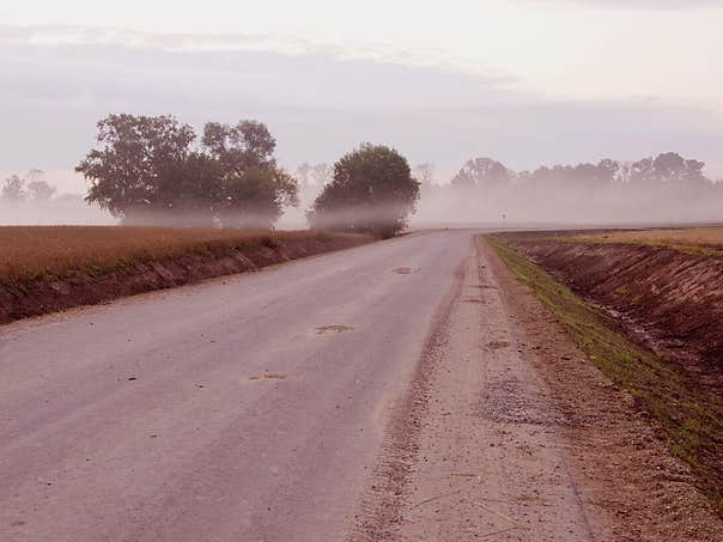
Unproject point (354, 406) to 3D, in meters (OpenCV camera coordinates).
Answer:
(-0.07, 1.43, 8.07)

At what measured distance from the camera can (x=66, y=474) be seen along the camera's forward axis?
5.86 m

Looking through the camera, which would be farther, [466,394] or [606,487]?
[466,394]

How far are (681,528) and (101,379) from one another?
6.73 meters

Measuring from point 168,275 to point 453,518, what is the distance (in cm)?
2037

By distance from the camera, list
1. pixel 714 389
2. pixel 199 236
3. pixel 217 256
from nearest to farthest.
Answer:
pixel 714 389 < pixel 217 256 < pixel 199 236

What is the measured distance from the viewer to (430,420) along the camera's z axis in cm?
754

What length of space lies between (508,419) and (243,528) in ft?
11.8

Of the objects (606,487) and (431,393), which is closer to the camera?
(606,487)

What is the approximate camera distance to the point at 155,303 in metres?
17.9

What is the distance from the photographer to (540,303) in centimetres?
1754

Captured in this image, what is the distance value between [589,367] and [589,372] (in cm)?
32

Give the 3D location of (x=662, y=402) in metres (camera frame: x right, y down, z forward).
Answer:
(3.84, 1.68, 9.59)

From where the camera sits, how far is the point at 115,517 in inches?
197

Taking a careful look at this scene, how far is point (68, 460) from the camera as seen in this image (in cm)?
620

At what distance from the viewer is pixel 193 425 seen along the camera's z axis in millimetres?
7252

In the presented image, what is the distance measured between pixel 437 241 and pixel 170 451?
1998 inches

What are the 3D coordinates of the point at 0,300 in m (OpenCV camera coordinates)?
(-7.41, 0.63, 16.26)

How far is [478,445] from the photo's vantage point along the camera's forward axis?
6729 millimetres

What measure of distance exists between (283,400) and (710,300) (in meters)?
14.3

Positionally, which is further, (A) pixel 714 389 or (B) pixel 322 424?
(A) pixel 714 389

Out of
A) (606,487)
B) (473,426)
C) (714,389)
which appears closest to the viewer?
(606,487)

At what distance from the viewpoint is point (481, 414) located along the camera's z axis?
25.6 ft
